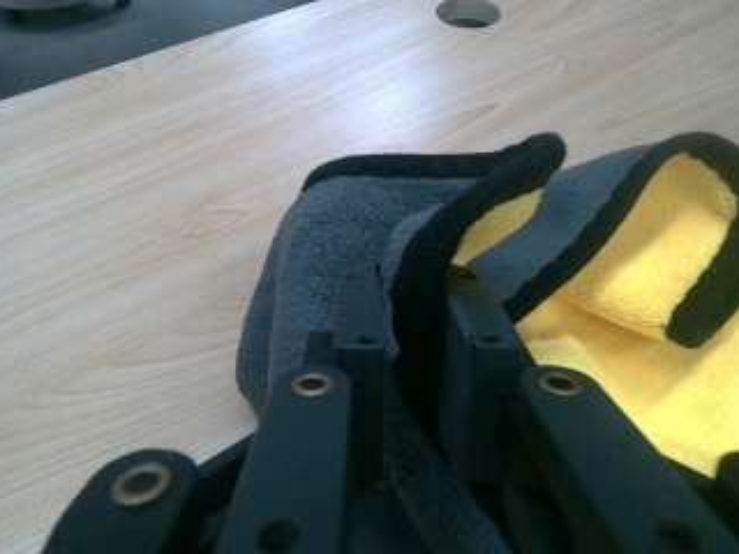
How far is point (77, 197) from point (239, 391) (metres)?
0.155 metres

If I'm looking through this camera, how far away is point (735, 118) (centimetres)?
30.4 centimetres

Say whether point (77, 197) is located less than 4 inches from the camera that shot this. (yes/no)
no

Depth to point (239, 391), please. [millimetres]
202 millimetres

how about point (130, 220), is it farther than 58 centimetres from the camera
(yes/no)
no

